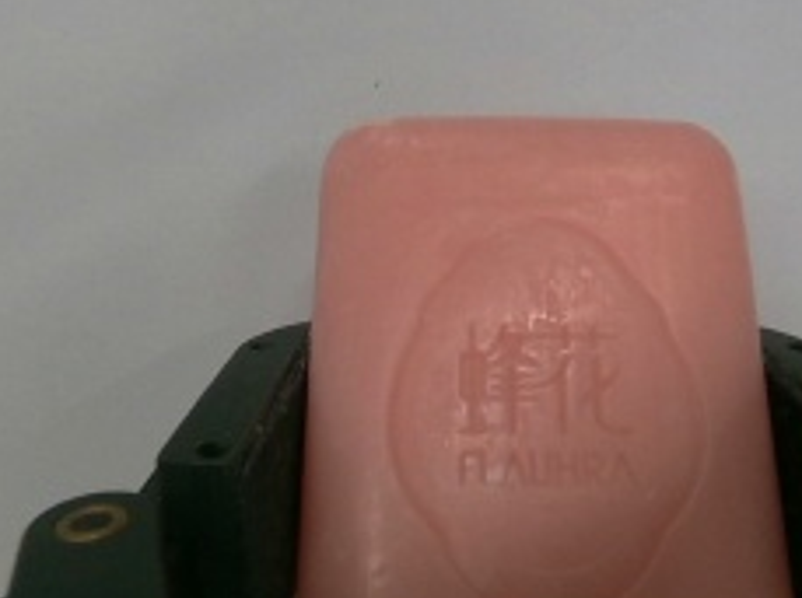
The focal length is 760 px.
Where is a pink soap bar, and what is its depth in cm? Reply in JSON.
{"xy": [548, 592], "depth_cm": 6.8}
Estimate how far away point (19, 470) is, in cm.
10.8
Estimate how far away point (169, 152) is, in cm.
12.4
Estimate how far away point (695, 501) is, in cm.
7.1
